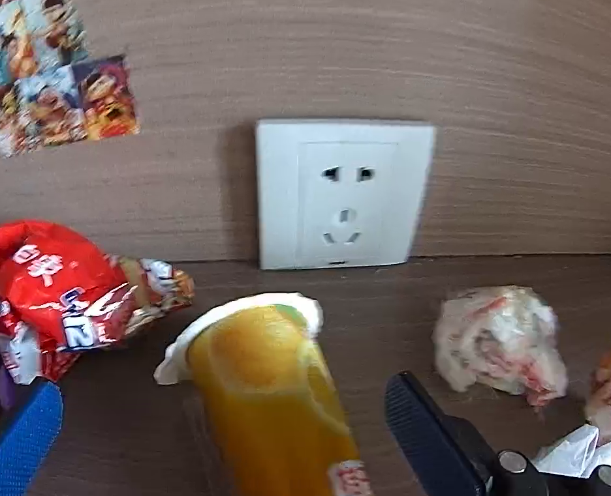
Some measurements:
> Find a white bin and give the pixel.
no white bin visible
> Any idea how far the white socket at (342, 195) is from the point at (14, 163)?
17.6 cm
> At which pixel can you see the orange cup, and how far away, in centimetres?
(283, 442), 10.4 cm
